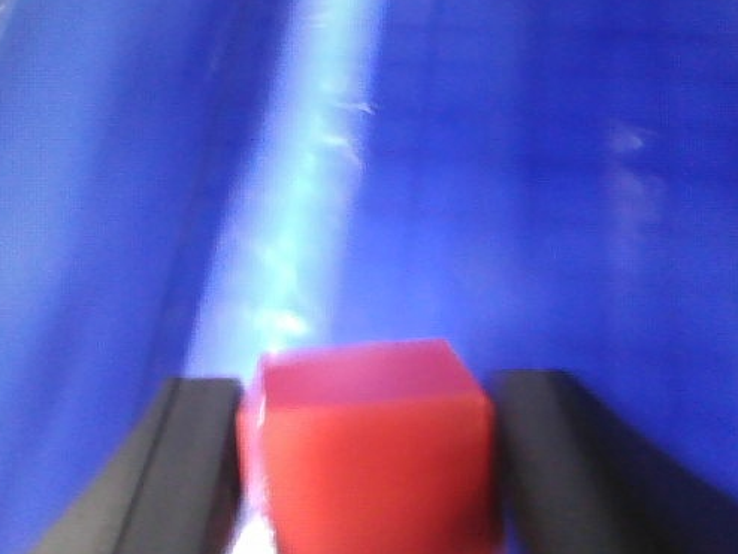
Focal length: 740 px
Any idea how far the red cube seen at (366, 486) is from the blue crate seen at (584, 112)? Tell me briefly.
Approximately 0.329 m.

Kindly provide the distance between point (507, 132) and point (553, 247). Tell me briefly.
About 0.070 m.

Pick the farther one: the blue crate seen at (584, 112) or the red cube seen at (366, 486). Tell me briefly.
Looks like the blue crate.

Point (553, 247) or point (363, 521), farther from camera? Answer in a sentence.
Point (553, 247) lies farther out.

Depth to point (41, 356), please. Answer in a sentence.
I'd say 0.270 m.

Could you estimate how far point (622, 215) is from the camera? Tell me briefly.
0.361 m, roughly.

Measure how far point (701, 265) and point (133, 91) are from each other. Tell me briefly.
Just about 0.269 m.

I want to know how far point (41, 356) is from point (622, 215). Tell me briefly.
Approximately 0.264 m.

